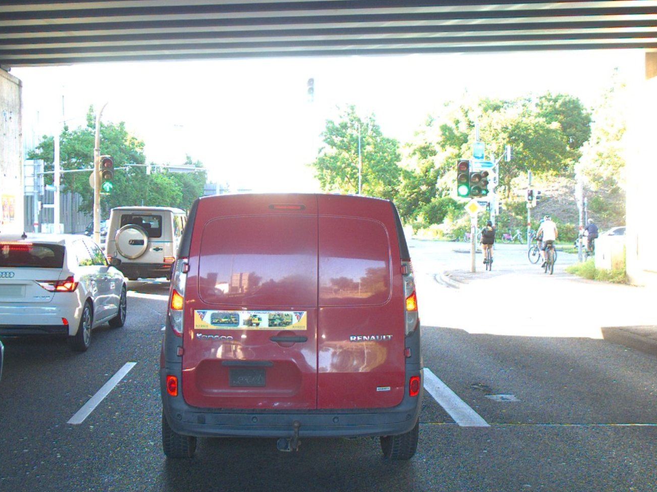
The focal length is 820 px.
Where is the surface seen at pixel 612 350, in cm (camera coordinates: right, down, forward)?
(372, 131, 1090)

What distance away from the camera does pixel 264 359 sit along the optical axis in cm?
509

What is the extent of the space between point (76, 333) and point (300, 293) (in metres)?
5.50

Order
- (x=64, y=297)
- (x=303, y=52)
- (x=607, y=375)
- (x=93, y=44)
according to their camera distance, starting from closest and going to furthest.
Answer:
(x=607, y=375)
(x=64, y=297)
(x=93, y=44)
(x=303, y=52)

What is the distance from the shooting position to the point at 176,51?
1805 cm

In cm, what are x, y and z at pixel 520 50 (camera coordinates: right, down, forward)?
(426, -415, 1833)

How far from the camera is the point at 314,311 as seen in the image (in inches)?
201

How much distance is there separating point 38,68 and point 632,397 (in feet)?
53.0

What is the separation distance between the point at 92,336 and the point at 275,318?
19.8 ft

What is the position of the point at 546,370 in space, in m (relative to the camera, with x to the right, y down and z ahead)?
(2.46, 1.34, 9.33)

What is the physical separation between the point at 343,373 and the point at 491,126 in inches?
2664

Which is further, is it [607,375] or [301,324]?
[607,375]

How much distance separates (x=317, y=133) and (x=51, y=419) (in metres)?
70.4

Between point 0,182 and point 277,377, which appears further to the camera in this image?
point 0,182

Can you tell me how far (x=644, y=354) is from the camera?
10.6 m

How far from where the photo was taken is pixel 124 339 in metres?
11.3

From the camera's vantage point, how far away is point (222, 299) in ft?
16.7

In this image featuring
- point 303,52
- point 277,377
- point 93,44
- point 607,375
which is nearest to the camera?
point 277,377

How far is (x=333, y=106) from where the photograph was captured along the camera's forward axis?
249ft

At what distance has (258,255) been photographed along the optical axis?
201 inches

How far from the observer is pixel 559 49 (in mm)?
18316

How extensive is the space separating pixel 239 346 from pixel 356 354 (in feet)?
2.38

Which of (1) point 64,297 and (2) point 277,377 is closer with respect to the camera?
(2) point 277,377
